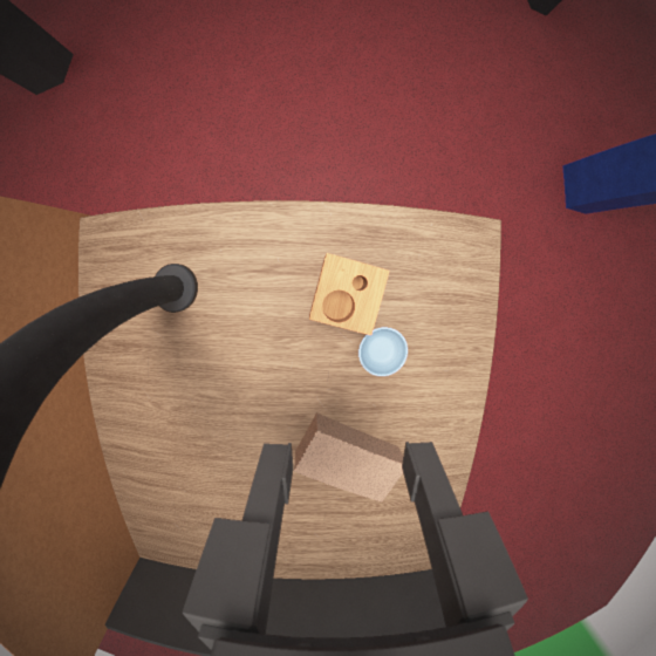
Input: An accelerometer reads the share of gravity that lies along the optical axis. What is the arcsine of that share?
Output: 80 deg
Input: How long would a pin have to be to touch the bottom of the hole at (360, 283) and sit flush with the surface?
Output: 45 mm
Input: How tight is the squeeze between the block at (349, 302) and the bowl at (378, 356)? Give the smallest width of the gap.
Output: 8 mm
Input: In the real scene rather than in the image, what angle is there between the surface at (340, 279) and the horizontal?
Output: 0 deg
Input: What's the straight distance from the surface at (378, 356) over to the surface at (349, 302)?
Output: 125 mm
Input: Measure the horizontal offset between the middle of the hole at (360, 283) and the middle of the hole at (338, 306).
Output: 49 mm
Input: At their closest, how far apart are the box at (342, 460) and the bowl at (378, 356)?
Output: 120 mm
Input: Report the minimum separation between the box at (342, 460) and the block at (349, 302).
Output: 182 mm
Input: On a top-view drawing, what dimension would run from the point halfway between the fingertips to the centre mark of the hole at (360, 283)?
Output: 102 mm
